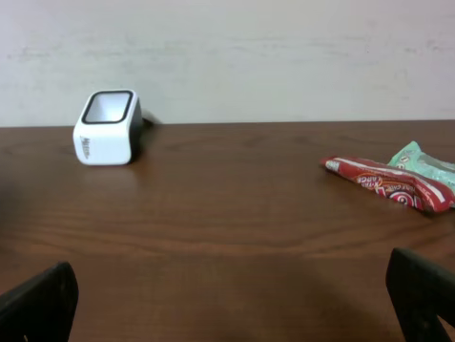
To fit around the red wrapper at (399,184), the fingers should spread 3.8 centimeters.
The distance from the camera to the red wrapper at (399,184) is 37.1 centimeters.
